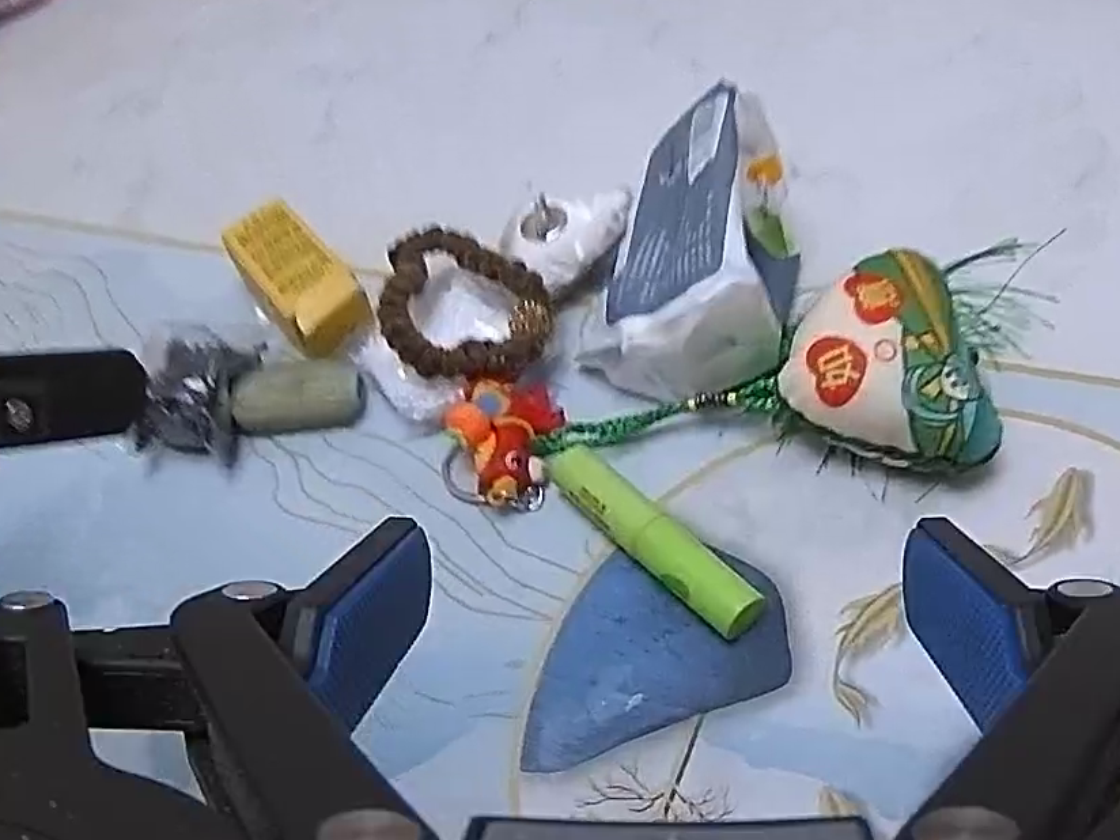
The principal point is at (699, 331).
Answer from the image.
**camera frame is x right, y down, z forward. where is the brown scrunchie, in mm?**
(-67, 22, 340)

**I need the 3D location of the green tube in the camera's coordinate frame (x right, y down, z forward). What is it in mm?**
(-5, 73, 300)

